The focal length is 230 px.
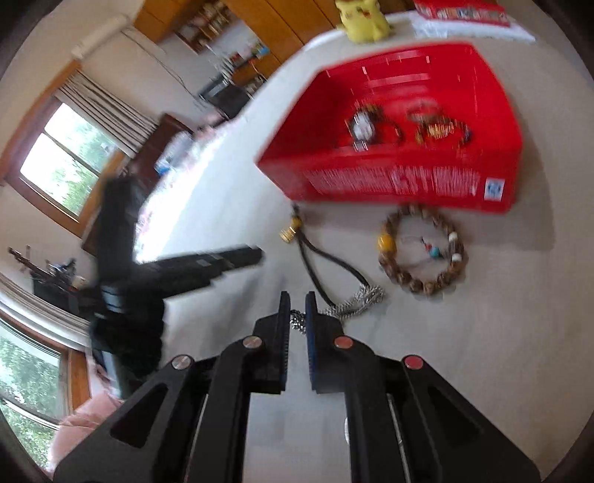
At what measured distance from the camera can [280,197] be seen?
0.975 ft

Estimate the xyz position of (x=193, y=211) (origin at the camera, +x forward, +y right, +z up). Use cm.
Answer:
(45.4, -22.5, 6.9)

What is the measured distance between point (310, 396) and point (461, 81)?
1.357ft

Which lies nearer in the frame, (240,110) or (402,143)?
(402,143)

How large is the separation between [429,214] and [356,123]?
0.15 meters

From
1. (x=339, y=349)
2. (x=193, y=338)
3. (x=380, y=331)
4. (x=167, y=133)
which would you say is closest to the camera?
(x=339, y=349)

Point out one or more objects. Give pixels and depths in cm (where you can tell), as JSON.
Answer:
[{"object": "gold charm", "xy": [290, 232], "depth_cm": 25.1}, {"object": "brown bead bracelet", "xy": [423, 249]}, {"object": "silver chain", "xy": [356, 301]}, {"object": "red box", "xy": [408, 182], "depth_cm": 15.6}, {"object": "yellow plush toy", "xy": [366, 18]}]

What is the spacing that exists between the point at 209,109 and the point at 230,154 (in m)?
2.62

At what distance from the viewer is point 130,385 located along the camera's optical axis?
145mm

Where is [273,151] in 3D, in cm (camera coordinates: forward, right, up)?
(25.3, -2.9, 10.8)

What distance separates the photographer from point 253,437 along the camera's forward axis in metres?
0.16

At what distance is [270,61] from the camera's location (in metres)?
1.83

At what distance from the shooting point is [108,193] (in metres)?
0.12

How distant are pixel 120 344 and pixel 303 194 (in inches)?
9.45

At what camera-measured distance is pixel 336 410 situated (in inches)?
5.51

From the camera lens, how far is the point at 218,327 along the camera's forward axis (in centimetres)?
25.2

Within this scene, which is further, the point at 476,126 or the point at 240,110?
the point at 240,110

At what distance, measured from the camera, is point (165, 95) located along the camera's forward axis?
2010mm
